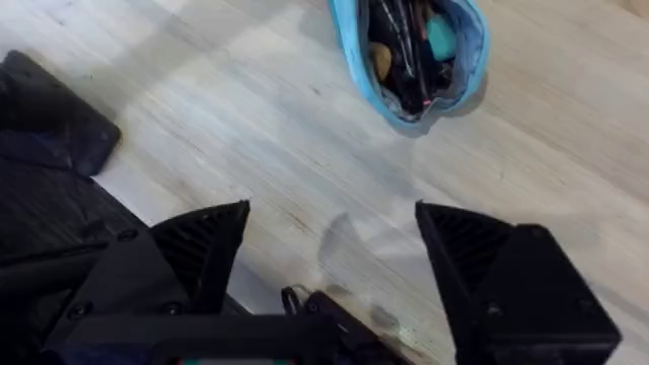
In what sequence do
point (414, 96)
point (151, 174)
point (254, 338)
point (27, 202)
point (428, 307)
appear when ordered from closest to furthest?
point (254, 338) < point (414, 96) < point (428, 307) < point (151, 174) < point (27, 202)

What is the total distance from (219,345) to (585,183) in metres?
0.36

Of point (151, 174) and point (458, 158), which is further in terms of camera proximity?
point (151, 174)

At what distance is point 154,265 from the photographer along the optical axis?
0.419 ft

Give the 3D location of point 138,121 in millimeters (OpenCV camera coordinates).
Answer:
(-229, -67, 446)

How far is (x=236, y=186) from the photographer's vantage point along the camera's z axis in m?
0.41

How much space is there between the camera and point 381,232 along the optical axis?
377 mm

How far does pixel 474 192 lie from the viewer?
0.36m

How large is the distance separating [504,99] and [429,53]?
8.6 centimetres

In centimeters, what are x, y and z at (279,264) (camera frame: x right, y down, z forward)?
(-5.4, 9.4, 40.0)

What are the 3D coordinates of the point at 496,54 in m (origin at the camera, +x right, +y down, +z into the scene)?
(0.161, -0.118, 0.357)

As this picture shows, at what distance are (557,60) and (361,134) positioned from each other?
19.4 cm

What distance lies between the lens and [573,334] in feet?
0.32

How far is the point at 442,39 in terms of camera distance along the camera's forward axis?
13.40 inches

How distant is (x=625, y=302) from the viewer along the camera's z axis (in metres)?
0.33

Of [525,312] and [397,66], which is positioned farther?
[397,66]

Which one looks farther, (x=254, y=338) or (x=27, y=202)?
(x=27, y=202)

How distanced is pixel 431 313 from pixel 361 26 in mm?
274

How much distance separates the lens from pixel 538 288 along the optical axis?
4.32 inches

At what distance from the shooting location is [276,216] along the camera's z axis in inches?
15.84

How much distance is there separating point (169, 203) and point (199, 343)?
1.223 ft

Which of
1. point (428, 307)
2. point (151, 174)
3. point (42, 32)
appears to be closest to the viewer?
point (428, 307)

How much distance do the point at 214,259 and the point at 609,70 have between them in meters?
0.38
